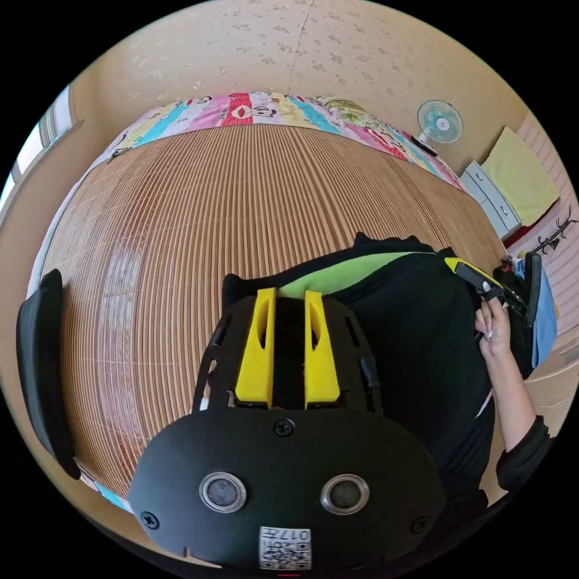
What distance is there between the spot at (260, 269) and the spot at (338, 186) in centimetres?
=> 24.7 cm
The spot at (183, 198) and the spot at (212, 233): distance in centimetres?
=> 11.1 cm
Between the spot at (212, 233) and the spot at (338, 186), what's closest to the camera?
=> the spot at (212, 233)
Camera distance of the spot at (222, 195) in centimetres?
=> 23.8 cm
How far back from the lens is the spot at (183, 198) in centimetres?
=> 22.7 cm
